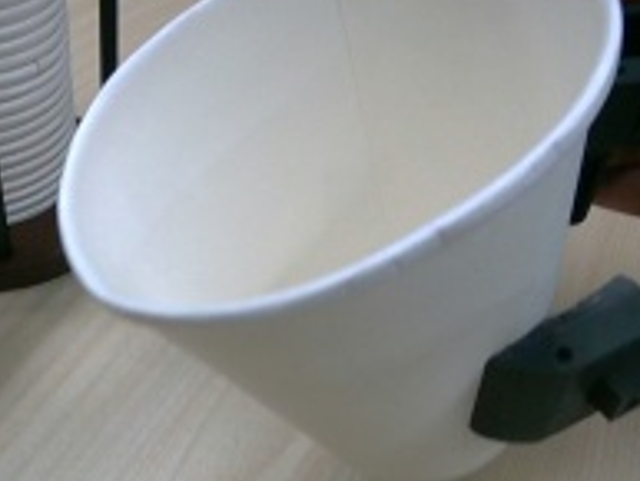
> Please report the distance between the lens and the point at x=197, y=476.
Around 20 cm
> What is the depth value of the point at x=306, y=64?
Around 13 cm
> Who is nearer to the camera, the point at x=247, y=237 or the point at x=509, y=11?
The point at x=509, y=11
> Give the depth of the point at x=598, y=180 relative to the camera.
Around 21 cm
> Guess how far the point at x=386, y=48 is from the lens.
Around 13 cm
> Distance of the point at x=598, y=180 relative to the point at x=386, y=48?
Around 11 cm
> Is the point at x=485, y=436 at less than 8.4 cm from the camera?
No
